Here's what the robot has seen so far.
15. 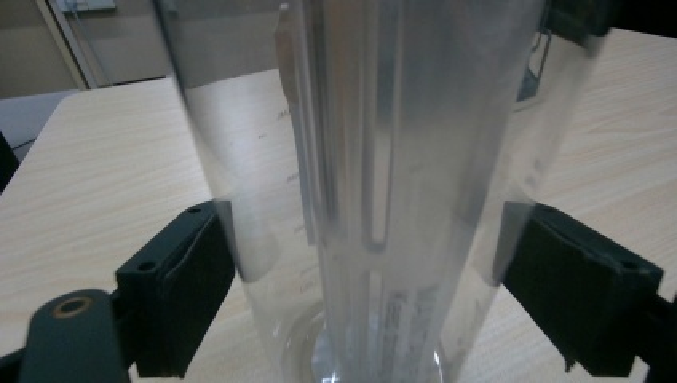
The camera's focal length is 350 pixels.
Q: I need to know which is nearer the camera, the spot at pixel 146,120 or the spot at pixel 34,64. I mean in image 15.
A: spot at pixel 146,120
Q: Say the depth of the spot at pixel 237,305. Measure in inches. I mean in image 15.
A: 6.5
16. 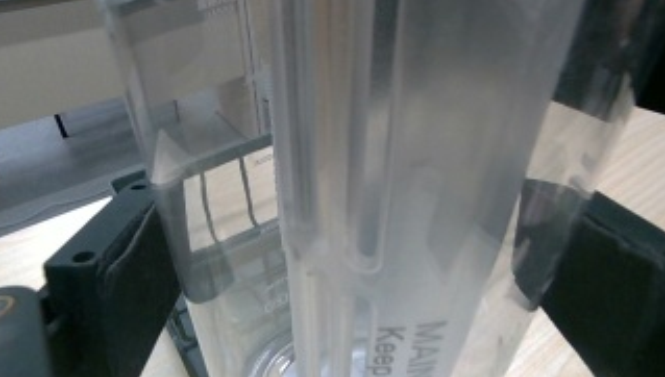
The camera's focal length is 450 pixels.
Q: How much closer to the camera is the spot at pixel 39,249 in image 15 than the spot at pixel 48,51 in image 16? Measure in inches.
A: 41.8
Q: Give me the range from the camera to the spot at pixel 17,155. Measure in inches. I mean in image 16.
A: 70.8
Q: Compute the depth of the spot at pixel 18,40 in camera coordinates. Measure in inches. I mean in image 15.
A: 47.9
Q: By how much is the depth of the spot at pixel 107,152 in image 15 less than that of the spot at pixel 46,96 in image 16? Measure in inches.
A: 40.4
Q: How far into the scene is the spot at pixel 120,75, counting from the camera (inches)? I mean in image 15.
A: 55.2
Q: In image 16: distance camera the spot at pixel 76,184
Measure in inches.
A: 63.1
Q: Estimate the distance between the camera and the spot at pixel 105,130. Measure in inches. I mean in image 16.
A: 77.1
